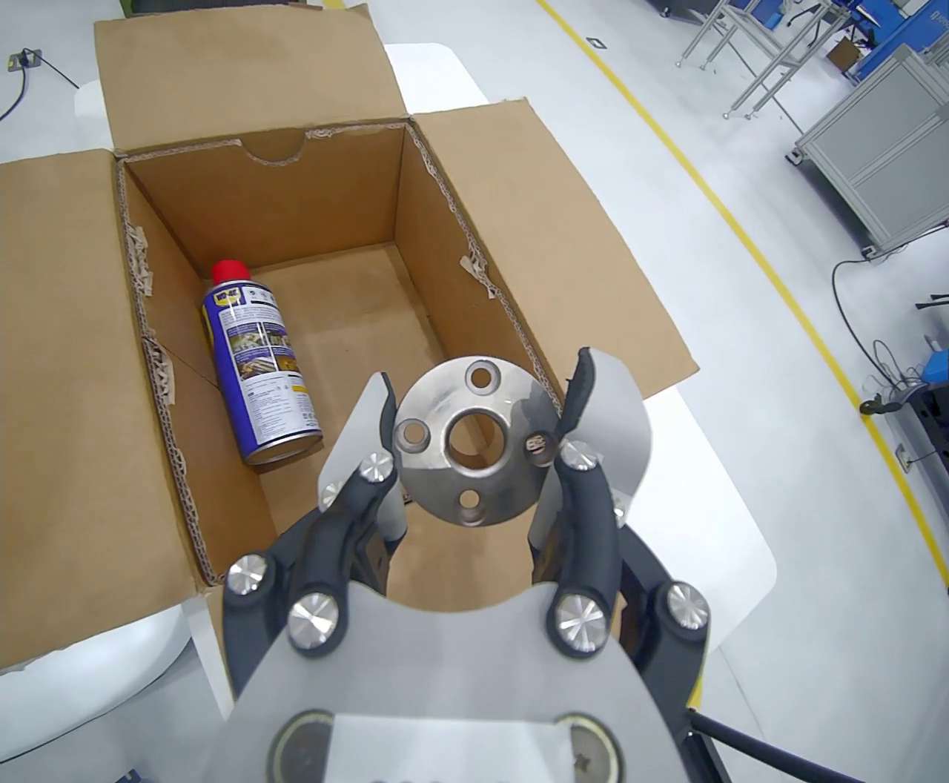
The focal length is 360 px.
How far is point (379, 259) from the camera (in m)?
0.428
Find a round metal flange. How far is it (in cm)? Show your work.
Location: (463, 387)
Edge pixels: (453, 523), (489, 358)
Size in the image = √((489 - 453)² + (523 - 358)²) = 169 px
Physical size ≈ 5.7 cm
Depth = focal length × physical size / size in the image = 360 × 5.7 / 169 = 12.1 cm
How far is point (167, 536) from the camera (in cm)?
16.9
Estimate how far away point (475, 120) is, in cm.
31.8
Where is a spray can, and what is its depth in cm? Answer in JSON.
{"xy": [275, 423], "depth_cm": 28.3}
